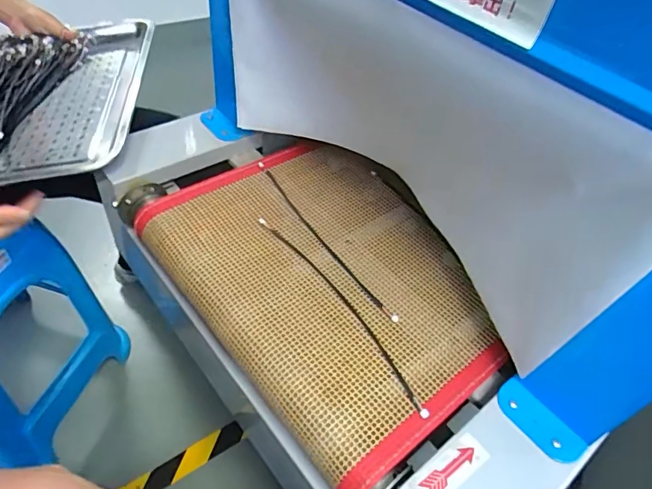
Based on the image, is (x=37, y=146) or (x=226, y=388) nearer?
(x=37, y=146)

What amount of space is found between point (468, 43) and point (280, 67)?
0.926 feet

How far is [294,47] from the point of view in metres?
0.530

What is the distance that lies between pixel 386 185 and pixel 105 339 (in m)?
0.706

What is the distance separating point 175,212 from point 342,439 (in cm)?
31.9

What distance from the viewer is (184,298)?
536 mm

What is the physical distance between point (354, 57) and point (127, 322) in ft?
3.030

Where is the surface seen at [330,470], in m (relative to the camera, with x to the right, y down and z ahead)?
(0.004, 0.190, 0.399)

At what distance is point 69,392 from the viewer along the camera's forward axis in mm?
903

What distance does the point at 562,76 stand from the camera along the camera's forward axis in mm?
290

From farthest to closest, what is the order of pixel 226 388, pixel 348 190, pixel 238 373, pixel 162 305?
pixel 226 388
pixel 162 305
pixel 348 190
pixel 238 373

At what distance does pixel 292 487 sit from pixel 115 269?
630 mm

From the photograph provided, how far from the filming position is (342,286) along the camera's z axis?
512 millimetres

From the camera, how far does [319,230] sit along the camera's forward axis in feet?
1.852

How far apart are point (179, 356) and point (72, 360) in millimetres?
275

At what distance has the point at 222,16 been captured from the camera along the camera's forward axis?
1.941ft

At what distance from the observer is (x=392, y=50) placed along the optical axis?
42.1cm

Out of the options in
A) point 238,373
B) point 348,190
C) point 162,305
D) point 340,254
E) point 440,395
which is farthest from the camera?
point 162,305

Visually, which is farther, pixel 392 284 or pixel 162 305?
pixel 162 305

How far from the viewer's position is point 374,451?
39.7cm

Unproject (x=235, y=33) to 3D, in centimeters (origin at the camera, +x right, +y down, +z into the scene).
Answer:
(-10.9, -25.4, 57.1)

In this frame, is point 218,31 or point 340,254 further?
point 218,31

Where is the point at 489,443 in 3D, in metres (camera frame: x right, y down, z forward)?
(0.138, 0.169, 0.403)
